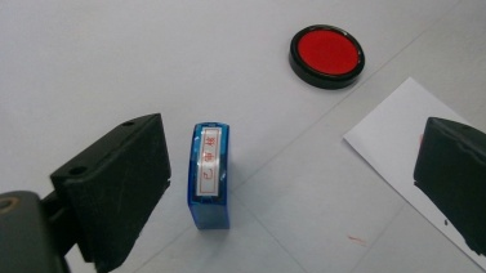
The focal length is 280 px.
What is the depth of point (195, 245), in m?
0.175
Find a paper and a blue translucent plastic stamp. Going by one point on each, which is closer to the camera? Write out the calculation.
Paper: at (384, 138), depth ≈ 23.0 cm
Blue translucent plastic stamp: at (208, 170), depth ≈ 14.0 cm
Comparison: 14.0 < 23.0
Closer to the camera: blue translucent plastic stamp
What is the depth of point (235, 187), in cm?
19.5
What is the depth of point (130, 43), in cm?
24.2
